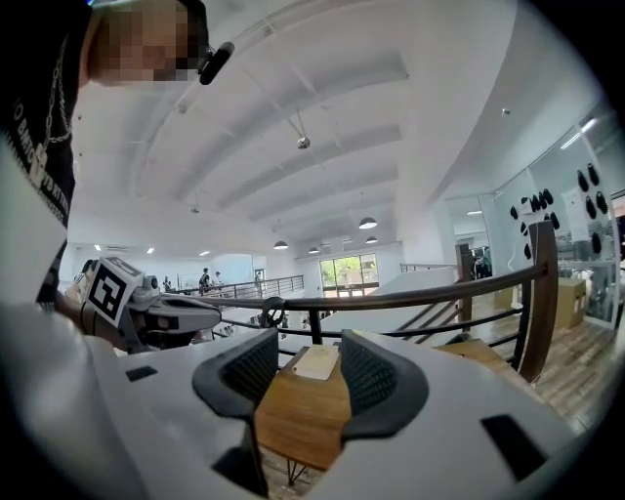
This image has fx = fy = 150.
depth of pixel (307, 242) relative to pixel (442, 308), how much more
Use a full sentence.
With pixel (442, 308) set to zero depth, pixel (307, 242) sits at 5.47 m.
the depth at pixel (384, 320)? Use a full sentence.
From the lens, pixel (384, 320) is about 1.95 m away.
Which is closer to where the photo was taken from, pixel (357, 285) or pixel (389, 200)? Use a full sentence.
Depth-wise, of pixel (357, 285) and pixel (389, 200), the nearer is pixel (389, 200).
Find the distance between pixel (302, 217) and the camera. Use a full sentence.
Pixel (302, 217) is at a depth of 5.82 m.
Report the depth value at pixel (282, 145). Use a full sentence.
In this image, the depth of pixel (282, 145) is roughly 2.60 m.
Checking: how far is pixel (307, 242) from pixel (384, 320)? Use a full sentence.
distance from pixel (307, 242) to pixel (384, 320) is roughly 5.54 m
